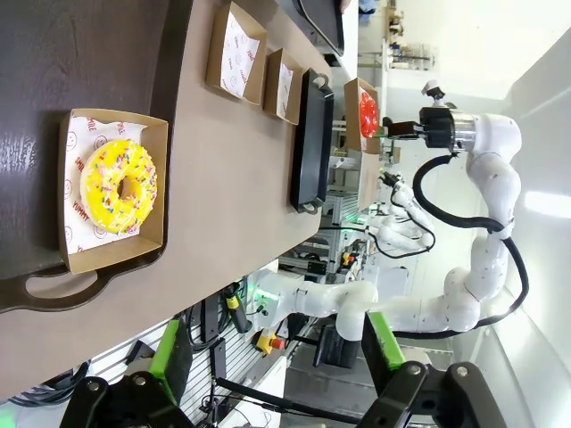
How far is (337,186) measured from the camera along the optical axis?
3222 mm

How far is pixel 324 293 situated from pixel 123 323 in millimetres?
742

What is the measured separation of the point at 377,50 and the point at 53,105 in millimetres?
4423

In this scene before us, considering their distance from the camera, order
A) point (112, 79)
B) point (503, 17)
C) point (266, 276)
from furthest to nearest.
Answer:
point (503, 17) → point (266, 276) → point (112, 79)

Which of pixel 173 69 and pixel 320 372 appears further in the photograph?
pixel 320 372

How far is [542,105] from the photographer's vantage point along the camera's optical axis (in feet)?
8.00

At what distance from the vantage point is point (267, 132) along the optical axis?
2.148ft

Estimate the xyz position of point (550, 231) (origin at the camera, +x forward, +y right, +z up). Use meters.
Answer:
(2.285, 2.485, -0.127)

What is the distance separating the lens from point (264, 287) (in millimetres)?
1037

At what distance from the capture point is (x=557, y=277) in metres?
2.06

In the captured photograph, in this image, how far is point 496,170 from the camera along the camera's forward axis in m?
0.56

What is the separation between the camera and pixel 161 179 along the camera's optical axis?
0.34m

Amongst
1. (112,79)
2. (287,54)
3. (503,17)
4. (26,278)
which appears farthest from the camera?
(503,17)

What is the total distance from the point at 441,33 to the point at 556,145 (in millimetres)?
2473

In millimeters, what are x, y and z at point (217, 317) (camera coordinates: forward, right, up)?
(823, -181, -267)

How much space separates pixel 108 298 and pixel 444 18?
16.883 feet

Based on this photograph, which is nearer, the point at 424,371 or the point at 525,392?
the point at 424,371

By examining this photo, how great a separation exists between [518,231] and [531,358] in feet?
4.81

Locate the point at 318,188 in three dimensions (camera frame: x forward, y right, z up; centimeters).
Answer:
(105.8, 11.2, 9.6)

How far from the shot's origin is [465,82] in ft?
11.91

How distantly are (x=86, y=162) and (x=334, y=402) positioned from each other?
4.41 metres

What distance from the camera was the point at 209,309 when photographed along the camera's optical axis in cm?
77.8

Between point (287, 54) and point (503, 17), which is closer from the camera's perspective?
point (287, 54)
